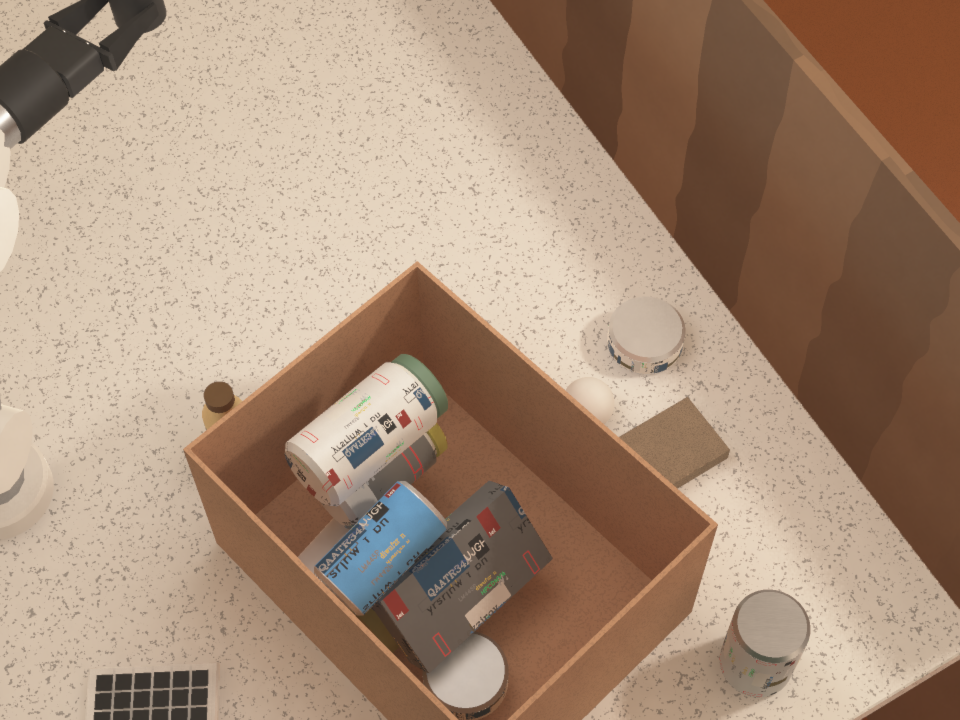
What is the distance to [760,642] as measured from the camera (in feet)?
5.060

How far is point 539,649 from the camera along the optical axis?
1652 mm

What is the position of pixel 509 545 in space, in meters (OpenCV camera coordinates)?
(0.029, 0.183, 1.613)

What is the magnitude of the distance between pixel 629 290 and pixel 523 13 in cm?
61.4

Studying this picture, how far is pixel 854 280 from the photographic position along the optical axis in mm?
1796

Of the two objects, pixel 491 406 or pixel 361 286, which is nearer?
pixel 491 406

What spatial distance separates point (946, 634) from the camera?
1661mm

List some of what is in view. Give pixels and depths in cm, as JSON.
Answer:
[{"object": "box", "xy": [678, 443], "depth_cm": 174.5}]

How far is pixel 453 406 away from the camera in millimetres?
1790

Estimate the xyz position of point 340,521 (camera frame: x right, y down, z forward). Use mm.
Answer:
(-140, 162, 1632)

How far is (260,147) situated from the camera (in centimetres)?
197.1

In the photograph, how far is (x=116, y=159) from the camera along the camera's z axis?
6.439 ft

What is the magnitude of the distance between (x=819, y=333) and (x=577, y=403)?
50.0 centimetres

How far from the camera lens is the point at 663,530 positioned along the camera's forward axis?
5.176 ft

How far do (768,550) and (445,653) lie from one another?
1.202 feet

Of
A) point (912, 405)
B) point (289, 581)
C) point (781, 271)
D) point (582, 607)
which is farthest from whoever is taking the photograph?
point (781, 271)

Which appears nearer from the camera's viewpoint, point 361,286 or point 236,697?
point 236,697

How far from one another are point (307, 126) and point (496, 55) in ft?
0.840
